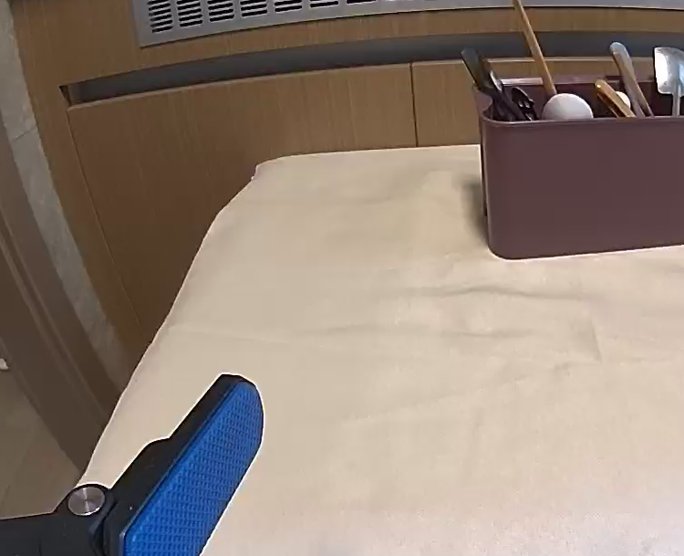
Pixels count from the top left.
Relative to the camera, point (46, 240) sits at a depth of 68 cm.
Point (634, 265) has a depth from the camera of 35 cm.
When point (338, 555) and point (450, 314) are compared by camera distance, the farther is point (450, 314).
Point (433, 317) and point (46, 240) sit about 58 cm from each other.
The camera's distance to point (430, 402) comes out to 29 cm.
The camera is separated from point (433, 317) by 34 cm.
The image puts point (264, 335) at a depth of 36 cm.
